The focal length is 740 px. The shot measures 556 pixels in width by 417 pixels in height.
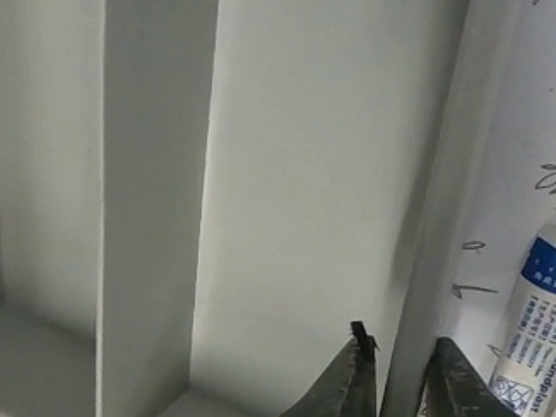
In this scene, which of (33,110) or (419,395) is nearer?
(419,395)

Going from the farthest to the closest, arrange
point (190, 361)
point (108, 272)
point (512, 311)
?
1. point (190, 361)
2. point (108, 272)
3. point (512, 311)

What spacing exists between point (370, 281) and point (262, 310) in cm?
3.2

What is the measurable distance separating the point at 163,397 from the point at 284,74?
0.294 ft

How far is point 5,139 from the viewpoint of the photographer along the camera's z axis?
20.9cm

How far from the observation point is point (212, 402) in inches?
7.80

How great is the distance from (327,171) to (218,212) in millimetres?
33

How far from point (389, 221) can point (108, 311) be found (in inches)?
2.62

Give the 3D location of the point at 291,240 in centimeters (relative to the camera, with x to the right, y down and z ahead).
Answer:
(0.4, 0.7, 17.4)

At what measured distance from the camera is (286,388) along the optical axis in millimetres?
187

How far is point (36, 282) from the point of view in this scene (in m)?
0.22

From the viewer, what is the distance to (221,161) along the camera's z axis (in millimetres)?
178

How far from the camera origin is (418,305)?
14.8cm

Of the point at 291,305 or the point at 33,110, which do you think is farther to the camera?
the point at 33,110

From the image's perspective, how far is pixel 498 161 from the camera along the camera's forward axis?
0.14m

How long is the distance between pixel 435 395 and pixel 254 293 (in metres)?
0.07

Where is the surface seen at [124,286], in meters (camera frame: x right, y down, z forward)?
(-0.034, 0.018, 0.175)

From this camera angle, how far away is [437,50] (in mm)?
143

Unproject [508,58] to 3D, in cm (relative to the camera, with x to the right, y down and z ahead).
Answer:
(4.4, -2.9, 13.8)

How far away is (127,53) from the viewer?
15.6 centimetres

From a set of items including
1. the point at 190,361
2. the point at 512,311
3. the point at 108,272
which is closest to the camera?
the point at 512,311

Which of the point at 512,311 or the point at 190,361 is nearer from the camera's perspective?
the point at 512,311
